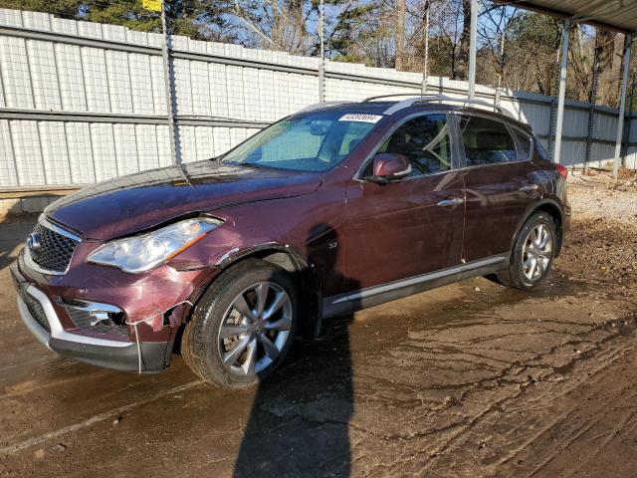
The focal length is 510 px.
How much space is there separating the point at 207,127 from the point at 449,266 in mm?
7078

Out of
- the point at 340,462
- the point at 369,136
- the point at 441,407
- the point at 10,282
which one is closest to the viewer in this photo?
the point at 340,462

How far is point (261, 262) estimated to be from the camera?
10.3 feet

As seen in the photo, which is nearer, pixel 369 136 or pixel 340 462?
pixel 340 462

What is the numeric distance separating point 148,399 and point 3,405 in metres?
0.84

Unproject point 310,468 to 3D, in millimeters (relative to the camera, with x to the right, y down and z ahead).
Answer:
(-41, 1109, 2482)

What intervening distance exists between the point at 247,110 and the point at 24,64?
406 centimetres

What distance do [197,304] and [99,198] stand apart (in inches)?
38.8

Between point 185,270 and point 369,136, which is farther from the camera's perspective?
point 369,136

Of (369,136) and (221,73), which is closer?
(369,136)

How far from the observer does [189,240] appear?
113 inches

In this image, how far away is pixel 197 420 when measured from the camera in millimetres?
2895

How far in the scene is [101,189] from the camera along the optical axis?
3.47 meters

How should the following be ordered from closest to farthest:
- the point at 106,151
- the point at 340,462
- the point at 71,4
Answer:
the point at 340,462 → the point at 106,151 → the point at 71,4

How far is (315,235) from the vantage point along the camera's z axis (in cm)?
334

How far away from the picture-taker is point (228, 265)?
298 cm

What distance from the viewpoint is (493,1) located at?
10.3 meters

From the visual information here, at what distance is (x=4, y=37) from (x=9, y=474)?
754cm

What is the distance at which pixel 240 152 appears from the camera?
4539mm

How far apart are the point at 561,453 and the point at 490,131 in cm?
304

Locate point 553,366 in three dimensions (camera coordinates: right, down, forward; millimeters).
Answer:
(1652, 898, 3605)

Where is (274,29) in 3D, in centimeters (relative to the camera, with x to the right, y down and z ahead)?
(-178, -841, 2062)

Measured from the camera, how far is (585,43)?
79.3 feet
